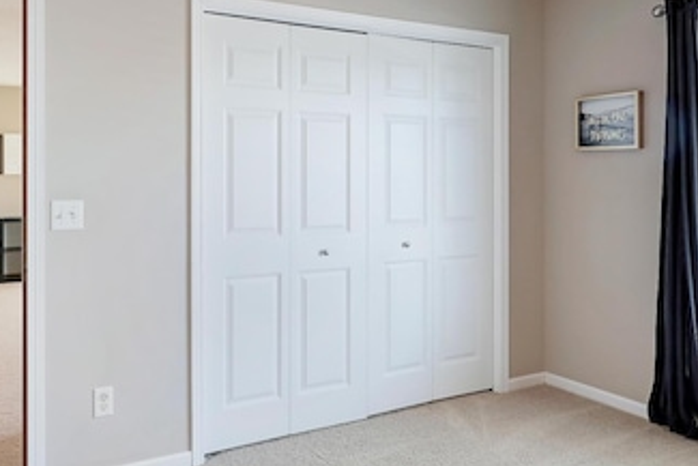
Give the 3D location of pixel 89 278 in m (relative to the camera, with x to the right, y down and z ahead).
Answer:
(-1.07, 0.18, 2.65)

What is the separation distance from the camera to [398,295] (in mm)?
3681

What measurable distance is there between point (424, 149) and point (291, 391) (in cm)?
148

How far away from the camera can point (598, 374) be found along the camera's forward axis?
3945 millimetres

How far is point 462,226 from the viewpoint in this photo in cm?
390

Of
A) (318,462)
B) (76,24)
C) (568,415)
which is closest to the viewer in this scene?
(76,24)

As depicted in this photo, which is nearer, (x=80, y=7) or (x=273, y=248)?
(x=80, y=7)

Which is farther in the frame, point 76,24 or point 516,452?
point 516,452

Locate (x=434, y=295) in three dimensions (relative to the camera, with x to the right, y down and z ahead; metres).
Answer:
(0.47, 0.34, 3.83)

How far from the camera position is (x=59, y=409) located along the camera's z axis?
2632mm

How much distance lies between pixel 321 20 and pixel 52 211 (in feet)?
5.15

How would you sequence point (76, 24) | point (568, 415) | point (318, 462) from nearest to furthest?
point (76, 24), point (318, 462), point (568, 415)

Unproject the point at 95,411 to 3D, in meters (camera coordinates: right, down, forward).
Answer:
(-1.05, 0.73, 2.72)

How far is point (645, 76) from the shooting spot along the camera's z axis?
351cm

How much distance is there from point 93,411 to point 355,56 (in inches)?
81.5

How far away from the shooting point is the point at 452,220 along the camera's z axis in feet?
12.6

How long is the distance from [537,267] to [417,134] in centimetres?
121

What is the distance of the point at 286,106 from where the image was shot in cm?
316

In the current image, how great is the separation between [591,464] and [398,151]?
1.73 meters

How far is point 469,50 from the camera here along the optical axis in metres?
3.81

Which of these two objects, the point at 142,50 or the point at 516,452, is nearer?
the point at 142,50

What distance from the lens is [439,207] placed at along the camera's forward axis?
3784 millimetres

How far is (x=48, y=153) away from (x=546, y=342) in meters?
3.12
